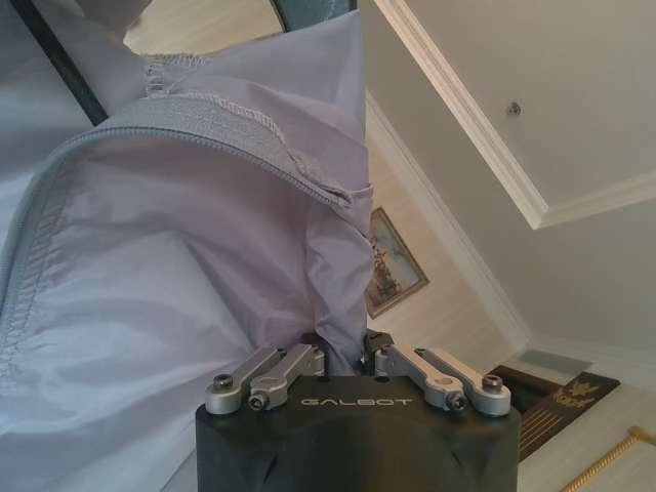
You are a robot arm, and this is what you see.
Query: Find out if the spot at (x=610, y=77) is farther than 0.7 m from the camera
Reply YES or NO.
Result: YES.
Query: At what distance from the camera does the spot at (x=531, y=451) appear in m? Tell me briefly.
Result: 2.32 m or so.
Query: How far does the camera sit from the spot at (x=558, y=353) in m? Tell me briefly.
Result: Around 3.15 m.
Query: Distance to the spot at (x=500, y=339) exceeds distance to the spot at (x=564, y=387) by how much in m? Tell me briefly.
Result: Roughly 0.98 m.
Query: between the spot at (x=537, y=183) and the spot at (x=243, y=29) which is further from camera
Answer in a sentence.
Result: The spot at (x=243, y=29) is farther.
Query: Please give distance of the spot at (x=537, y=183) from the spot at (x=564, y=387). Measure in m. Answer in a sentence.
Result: It's about 1.37 m.
